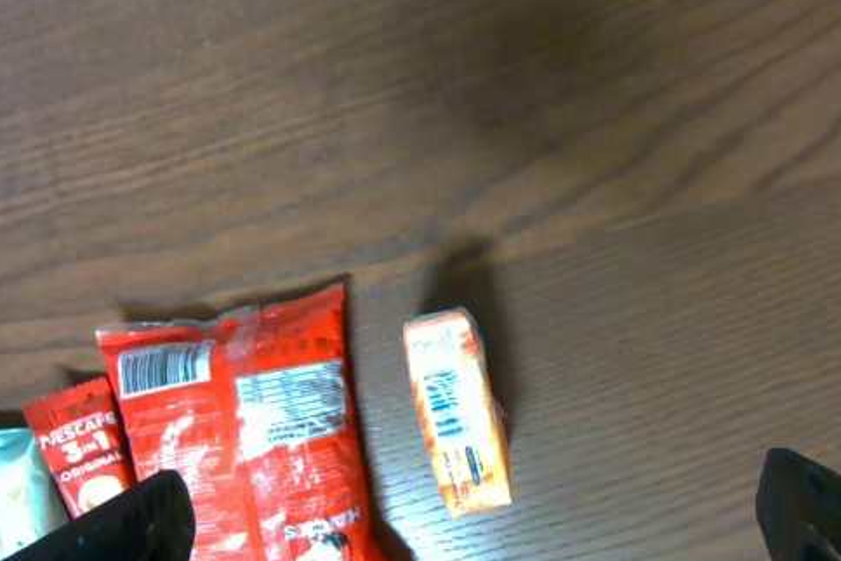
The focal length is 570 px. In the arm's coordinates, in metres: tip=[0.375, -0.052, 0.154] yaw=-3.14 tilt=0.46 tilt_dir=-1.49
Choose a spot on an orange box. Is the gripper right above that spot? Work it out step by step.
Orange box: pixel (459, 415)
Spot straight below the gripper: (472, 407)
Gap right in the image: about -0.005 m
Gap up in the image: about -0.003 m
Image right, in the arm's axes = (cos(yaw), sin(yaw)) = (cos(-3.14), sin(-3.14)) = (-1.000, -0.002)
Image up, in the arm's axes = (-sin(yaw), cos(yaw)) = (0.002, -1.000)
Move = gap right * image right + gap up * image up = -0.005 * (-1.000, -0.002) + (-0.003) * (0.002, -1.000) = (0.005, 0.003) m
Target = tip + move = (0.375, -0.052) + (0.005, 0.003) = (0.380, -0.049) m
Distance to move = sqrt(0.005^2 + 0.003^2) = 0.006 m
Lined up (within 0.02 m)? 0.006 < 0.02, so yes
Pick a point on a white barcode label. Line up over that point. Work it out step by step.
White barcode label: pixel (162, 367)
Spot straight below the gripper: (472, 407)
Gap right in the image: about -0.131 m
Gap up in the image: about 0.011 m
Image right, in the arm's axes = (cos(yaw), sin(yaw)) = (cos(-3.14), sin(-3.14)) = (-1.000, -0.002)
Image up, in the arm's axes = (-sin(yaw), cos(yaw)) = (0.002, -1.000)
Move = gap right * image right + gap up * image up = -0.131 * (-1.000, -0.002) + 0.011 * (0.002, -1.000) = (0.131, -0.011) m
Target = tip + move = (0.375, -0.052) + (0.131, -0.011) = (0.506, -0.063) m
Distance to move = sqrt(0.131^2 + (-0.011)^2) = 0.131 m
Lined up before the move (within 0.02 m)? 0.131 >= 0.02, so no
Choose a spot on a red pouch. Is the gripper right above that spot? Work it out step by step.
Red pouch: pixel (73, 419)
Spot straight below the gripper: (472, 407)
Gap right in the image: about -0.172 m
Gap up in the image: about -0.013 m
Image right, in the arm's axes = (cos(yaw), sin(yaw)) = (cos(-3.14), sin(-3.14)) = (-1.000, -0.002)
Image up, in the arm's axes = (-sin(yaw), cos(yaw)) = (0.002, -1.000)
Move = gap right * image right + gap up * image up = -0.172 * (-1.000, -0.002) + (-0.013) * (0.002, -1.000) = (0.172, 0.013) m
Target = tip + move = (0.375, -0.052) + (0.172, 0.013) = (0.547, -0.039) m
Distance to move = sqrt(0.172^2 + 0.013^2) = 0.172 m
Lined up (within 0.02 m)? 0.172 >= 0.02, so no
